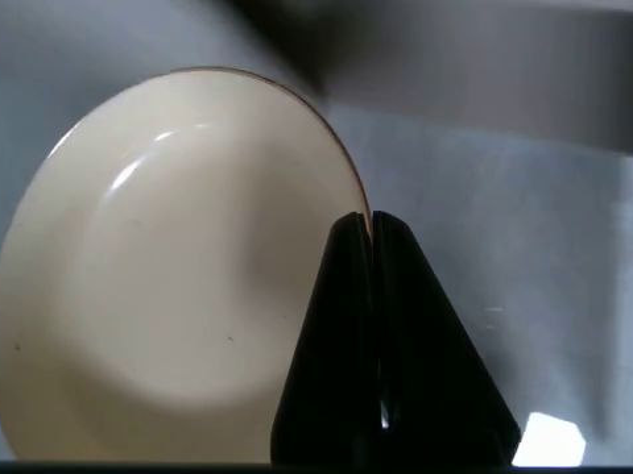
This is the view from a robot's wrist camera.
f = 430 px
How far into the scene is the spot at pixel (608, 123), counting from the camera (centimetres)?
41.6 centimetres
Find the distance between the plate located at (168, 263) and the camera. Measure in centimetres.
16.4 centimetres
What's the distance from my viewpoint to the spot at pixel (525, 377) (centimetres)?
55.8 centimetres
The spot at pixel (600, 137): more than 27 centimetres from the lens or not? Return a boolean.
true
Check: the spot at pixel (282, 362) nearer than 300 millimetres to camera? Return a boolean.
true
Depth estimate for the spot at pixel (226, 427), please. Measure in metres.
0.149 metres
